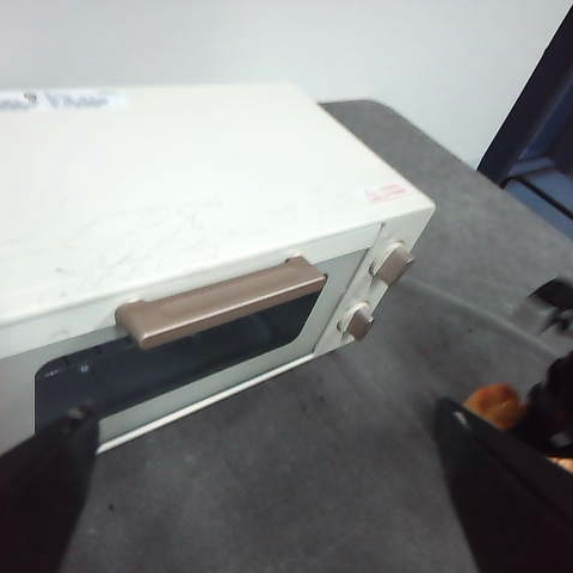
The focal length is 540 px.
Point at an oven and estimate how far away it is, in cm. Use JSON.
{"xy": [139, 203], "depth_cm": 33.2}
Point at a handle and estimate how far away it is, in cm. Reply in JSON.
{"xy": [222, 301], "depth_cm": 31.1}
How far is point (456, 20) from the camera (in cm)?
113.5
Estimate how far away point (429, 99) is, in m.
1.282
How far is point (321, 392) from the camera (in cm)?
54.0
